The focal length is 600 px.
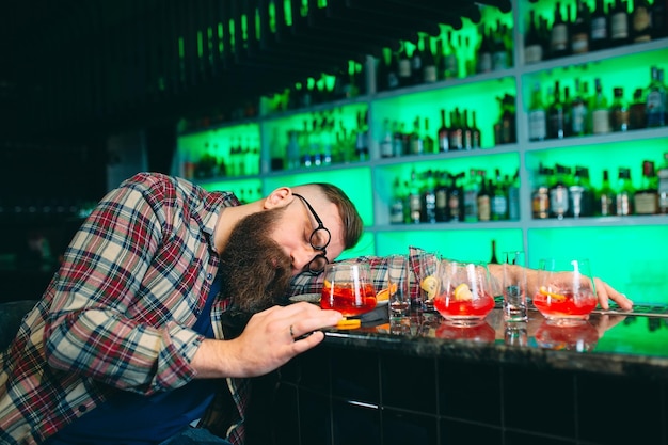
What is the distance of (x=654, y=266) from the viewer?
2.87m

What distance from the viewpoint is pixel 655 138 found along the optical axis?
2699 millimetres

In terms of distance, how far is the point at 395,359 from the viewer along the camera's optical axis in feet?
4.11

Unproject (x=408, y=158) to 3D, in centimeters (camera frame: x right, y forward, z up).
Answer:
(42, 337, 36)

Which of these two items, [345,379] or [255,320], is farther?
[345,379]

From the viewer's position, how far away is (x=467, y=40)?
3.38m

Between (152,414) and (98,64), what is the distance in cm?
340

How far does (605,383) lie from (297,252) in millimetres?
828

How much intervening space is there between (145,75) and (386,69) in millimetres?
1483

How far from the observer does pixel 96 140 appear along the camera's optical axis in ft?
16.5

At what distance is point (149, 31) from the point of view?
143 inches

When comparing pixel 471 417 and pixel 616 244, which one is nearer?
pixel 471 417

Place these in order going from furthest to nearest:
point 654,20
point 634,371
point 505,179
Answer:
point 505,179, point 654,20, point 634,371

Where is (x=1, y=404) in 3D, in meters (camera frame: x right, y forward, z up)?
(-0.72, 1.29, -0.39)

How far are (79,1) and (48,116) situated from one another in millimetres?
899

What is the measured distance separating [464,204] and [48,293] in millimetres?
2373

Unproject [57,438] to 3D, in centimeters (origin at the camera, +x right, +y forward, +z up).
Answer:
(-61, 132, -47)

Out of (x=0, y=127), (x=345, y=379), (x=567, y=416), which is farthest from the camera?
(x=0, y=127)

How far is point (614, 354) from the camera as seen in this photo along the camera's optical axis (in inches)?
34.5

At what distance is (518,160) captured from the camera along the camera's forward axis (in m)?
3.27

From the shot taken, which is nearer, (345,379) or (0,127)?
(345,379)

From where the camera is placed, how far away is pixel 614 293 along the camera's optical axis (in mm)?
1324

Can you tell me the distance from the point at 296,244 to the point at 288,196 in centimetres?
13
